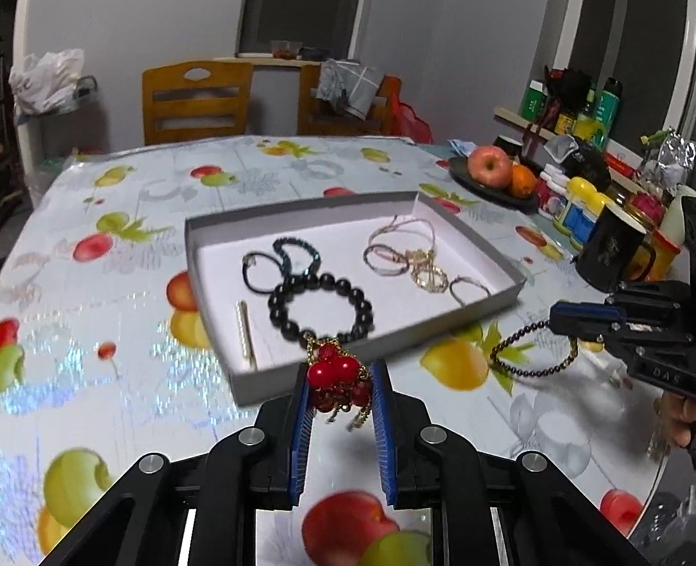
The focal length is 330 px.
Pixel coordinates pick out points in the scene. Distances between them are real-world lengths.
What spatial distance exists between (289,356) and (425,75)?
1.626 meters

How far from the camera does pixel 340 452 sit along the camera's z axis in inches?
7.35

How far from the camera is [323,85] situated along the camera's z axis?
111.5 cm

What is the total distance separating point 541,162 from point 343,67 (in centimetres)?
83.2

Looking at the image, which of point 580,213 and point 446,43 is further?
point 446,43

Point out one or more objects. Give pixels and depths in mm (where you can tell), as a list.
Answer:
- dark small-bead bracelet (534, 348)
- shallow grey cardboard tray (214, 229): 316 mm
- fruit-print table (90, 323): 218 mm

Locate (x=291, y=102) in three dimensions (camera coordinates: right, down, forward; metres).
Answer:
(-0.240, -0.778, 1.276)

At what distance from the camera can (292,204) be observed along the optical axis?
34.9 cm

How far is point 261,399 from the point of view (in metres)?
0.202

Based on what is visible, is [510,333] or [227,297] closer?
[227,297]

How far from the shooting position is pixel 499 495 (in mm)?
62

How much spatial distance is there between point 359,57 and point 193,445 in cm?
157.0

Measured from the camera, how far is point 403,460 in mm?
74

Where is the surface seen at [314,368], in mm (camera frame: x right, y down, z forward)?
(-11, 28, 108)

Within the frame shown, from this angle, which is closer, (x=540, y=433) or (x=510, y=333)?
(x=540, y=433)

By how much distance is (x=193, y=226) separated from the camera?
0.301m

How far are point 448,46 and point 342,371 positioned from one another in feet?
5.299

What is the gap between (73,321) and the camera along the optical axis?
214mm
